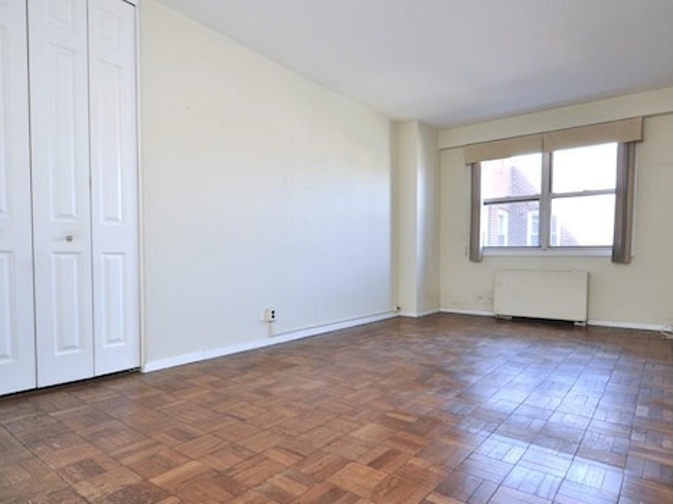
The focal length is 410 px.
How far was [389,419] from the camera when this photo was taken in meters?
1.94

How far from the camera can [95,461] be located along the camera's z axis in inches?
66.1

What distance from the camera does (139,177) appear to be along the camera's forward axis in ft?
9.61

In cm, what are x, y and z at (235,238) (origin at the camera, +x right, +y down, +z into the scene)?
(-80, -10, 347)

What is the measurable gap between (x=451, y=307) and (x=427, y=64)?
3.23 meters

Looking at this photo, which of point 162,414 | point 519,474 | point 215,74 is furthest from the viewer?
point 215,74

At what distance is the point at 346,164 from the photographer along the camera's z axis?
4561 millimetres

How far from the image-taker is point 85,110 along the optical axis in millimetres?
2720

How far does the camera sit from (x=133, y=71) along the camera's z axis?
291 centimetres

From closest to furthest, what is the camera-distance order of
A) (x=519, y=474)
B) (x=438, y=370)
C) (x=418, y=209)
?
1. (x=519, y=474)
2. (x=438, y=370)
3. (x=418, y=209)

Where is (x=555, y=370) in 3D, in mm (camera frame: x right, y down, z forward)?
(1532, 830, 2655)

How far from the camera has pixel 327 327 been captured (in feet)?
14.1

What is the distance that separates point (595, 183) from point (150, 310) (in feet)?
15.2

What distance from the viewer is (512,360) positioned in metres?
2.95

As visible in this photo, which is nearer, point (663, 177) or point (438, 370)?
point (438, 370)

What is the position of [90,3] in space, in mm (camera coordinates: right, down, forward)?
(-1459, -1493, 2730)

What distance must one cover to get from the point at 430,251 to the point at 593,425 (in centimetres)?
379

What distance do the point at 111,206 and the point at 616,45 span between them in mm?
3944

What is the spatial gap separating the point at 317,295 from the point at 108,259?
6.31 feet

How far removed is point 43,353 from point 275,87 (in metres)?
2.66

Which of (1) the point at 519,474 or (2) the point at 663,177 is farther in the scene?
(2) the point at 663,177

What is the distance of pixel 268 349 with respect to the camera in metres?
3.56

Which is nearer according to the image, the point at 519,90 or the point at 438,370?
the point at 438,370
